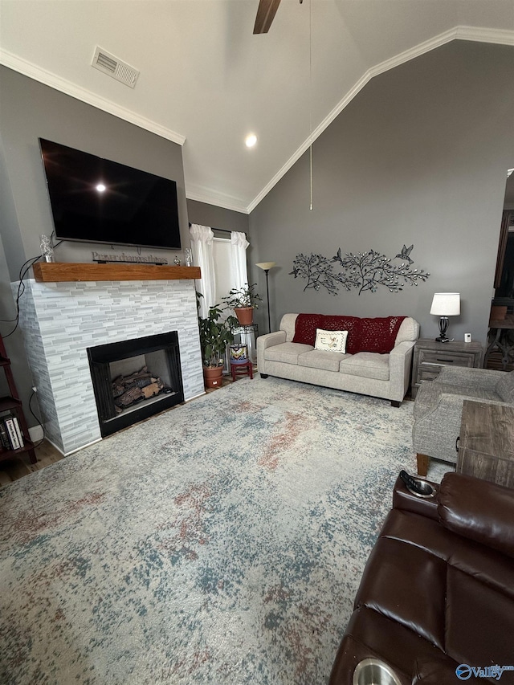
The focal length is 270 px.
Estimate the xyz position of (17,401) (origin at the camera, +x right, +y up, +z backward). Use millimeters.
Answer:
(-1893, -469, -2141)

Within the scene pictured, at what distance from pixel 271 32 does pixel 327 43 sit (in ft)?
2.13

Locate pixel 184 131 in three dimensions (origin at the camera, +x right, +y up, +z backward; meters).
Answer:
(-0.77, 2.23, -2.86)

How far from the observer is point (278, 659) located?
3.19 feet

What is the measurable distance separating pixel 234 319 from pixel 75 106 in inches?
103

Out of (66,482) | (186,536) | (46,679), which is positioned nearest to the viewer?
(46,679)

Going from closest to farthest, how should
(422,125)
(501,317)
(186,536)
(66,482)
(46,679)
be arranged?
(46,679) → (186,536) → (66,482) → (422,125) → (501,317)

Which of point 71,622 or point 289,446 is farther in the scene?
point 289,446

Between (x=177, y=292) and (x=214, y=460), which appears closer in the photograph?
(x=214, y=460)

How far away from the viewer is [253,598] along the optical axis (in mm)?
1165

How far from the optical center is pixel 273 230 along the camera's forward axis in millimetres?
4391

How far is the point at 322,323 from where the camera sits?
3848 mm

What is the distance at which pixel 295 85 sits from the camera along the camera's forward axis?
294 centimetres

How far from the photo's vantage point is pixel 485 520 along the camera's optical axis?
89cm

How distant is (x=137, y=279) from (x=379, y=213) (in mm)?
2988

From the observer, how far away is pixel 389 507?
1588mm

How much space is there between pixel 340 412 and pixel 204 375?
179 centimetres

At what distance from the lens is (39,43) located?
1.83m

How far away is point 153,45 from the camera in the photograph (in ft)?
6.94

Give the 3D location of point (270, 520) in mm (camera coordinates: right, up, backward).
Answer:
(75, -1011, -1537)

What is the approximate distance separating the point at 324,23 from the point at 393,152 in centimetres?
141

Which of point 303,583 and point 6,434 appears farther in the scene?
point 6,434

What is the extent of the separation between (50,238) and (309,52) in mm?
2991
